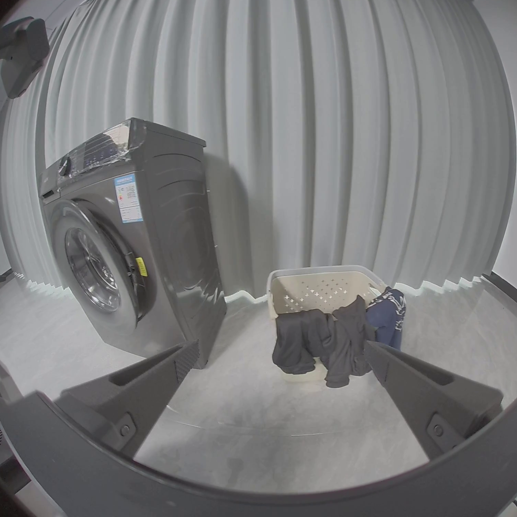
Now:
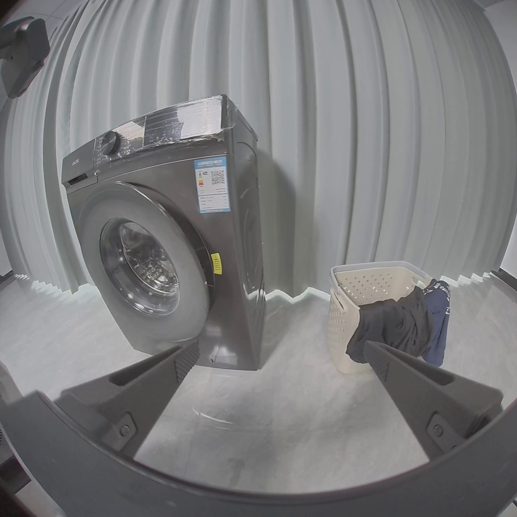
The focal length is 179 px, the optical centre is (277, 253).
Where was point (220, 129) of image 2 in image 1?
[127, 150]
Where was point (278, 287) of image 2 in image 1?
[243, 288]
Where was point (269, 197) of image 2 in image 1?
[226, 200]
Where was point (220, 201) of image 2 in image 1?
[135, 212]
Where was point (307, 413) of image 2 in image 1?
[241, 416]
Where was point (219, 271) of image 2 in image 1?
[144, 273]
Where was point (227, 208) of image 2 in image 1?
[140, 218]
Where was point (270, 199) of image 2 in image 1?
[227, 203]
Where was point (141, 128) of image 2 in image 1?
[83, 153]
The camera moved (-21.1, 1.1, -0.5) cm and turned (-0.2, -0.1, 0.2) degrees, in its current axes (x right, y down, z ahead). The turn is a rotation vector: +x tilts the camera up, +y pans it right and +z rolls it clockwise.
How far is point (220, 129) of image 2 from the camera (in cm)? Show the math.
Match in image 1: (127, 150)
Lens distortion: too large to triangulate
Estimated depth: about 27.7 cm
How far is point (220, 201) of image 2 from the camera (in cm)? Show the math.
Match in image 1: (135, 212)
Lens distortion: too large to triangulate
Estimated depth: about 34.4 cm
